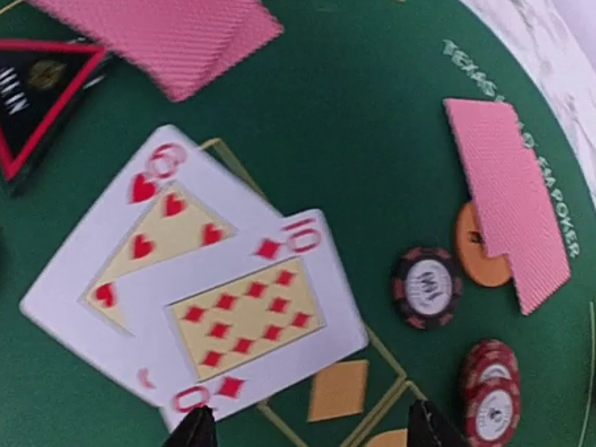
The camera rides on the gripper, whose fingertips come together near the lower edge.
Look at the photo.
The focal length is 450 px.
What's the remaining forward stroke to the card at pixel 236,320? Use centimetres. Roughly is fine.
7 cm
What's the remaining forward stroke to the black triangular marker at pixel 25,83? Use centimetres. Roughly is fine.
8 cm
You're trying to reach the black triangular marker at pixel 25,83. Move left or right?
left
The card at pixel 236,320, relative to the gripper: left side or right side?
left
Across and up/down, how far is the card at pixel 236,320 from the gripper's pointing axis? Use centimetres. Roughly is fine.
3 cm to the left and 3 cm down
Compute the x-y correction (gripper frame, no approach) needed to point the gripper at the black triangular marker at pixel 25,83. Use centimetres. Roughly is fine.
10 cm to the left and 6 cm up
